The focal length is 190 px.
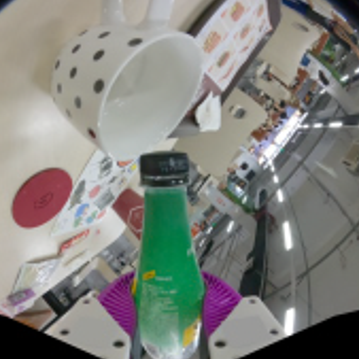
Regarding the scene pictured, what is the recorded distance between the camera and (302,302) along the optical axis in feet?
7.482

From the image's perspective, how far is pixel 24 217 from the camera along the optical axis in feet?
0.498

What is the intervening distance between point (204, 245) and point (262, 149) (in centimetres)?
489.9

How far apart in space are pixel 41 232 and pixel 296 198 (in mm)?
6298

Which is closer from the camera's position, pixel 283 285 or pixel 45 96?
pixel 45 96

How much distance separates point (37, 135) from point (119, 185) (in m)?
0.228

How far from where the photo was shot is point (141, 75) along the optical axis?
128 millimetres

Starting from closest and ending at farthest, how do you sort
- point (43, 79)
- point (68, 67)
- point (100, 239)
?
point (68, 67) → point (43, 79) → point (100, 239)

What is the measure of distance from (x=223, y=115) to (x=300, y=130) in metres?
7.688

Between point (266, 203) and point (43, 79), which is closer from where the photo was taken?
point (43, 79)

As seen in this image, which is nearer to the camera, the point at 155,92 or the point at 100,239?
the point at 155,92

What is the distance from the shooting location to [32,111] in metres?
0.100

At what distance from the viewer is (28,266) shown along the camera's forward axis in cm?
19.8

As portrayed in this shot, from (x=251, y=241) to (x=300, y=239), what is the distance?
236.5cm

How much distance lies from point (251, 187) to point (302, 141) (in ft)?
10.241

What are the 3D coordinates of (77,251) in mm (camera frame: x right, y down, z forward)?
(-234, 160, 355)

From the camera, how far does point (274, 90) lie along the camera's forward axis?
2.251 meters

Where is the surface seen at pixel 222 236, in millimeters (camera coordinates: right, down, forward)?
(1890, 2475, 7737)

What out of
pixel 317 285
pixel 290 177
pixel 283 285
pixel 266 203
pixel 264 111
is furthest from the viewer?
pixel 266 203

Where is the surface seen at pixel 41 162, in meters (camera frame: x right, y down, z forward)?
(-0.131, -0.021, 0.141)

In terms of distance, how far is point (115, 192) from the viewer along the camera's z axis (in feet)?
1.118

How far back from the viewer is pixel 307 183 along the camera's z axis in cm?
495.4

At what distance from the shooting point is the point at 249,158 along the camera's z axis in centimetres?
694.0
